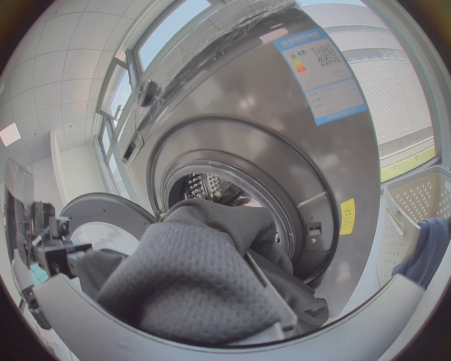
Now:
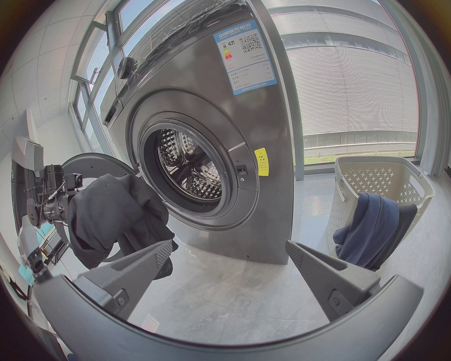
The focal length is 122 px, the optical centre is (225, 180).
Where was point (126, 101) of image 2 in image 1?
[147, 135]
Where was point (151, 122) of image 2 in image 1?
[181, 163]
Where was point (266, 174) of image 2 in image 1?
[349, 232]
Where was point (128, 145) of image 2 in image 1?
[150, 189]
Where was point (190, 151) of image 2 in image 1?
[217, 194]
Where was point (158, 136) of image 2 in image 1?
[186, 180]
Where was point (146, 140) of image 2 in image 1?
[172, 185]
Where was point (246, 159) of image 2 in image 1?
[322, 214]
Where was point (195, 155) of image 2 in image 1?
[224, 197]
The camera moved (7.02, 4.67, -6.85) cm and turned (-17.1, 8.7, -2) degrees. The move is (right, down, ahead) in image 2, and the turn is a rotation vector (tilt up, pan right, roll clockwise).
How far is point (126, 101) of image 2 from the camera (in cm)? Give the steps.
In image 1: (147, 135)
Lens distortion: too large to triangulate
Estimated depth ≈ 23.7 cm
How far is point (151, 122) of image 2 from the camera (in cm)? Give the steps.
In image 1: (181, 163)
Lens distortion: too large to triangulate
Estimated depth ≈ 26.0 cm
